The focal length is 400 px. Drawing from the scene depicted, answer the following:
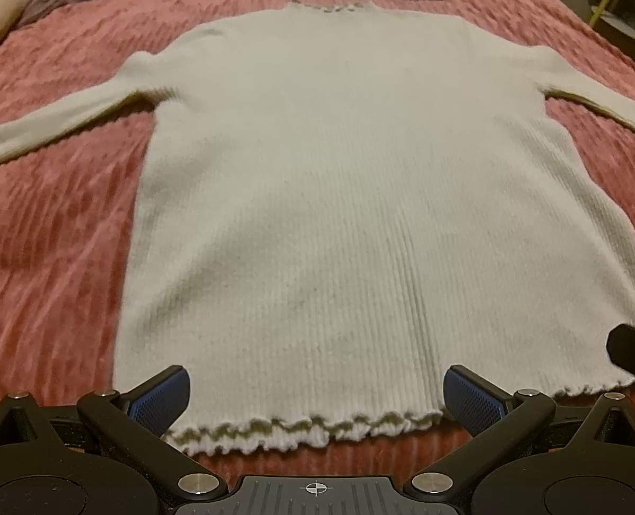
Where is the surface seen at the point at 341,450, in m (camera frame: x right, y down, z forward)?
(0.014, 0.108, 0.203)

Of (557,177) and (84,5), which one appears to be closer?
(557,177)

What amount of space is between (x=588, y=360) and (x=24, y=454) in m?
0.29

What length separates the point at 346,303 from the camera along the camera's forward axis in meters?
0.24

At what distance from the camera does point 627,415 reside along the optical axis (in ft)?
0.22

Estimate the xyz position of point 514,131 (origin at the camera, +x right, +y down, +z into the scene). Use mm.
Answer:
(181, -117, 321)

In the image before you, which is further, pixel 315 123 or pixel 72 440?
pixel 315 123

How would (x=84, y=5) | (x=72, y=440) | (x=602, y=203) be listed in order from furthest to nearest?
(x=84, y=5) → (x=602, y=203) → (x=72, y=440)

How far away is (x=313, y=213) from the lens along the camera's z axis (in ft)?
0.86

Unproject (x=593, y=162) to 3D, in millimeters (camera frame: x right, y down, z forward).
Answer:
(268, -95, 311)

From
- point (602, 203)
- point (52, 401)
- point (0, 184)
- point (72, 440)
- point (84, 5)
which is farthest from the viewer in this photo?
point (84, 5)

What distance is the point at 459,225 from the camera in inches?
10.46

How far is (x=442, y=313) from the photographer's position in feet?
0.77

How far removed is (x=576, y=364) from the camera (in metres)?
0.22

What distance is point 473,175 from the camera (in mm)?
290

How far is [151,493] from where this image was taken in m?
0.05

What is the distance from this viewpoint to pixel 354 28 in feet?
1.48

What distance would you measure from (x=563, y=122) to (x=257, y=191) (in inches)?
13.05

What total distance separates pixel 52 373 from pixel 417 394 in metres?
0.23

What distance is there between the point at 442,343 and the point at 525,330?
0.06 m

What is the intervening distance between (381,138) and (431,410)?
21.1 centimetres

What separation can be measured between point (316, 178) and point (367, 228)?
54mm

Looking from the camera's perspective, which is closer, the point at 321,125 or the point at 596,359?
the point at 596,359
